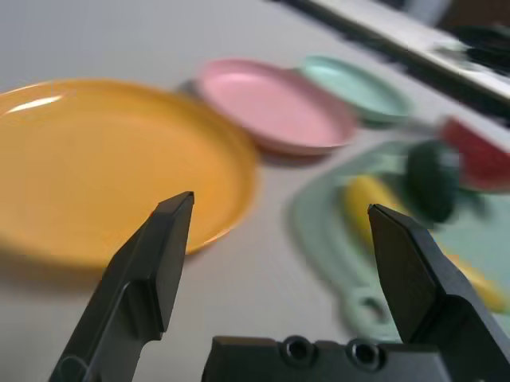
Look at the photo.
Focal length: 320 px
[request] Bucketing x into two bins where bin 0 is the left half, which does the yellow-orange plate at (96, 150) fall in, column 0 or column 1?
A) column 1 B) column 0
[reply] B
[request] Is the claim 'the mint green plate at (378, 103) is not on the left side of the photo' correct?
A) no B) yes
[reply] B
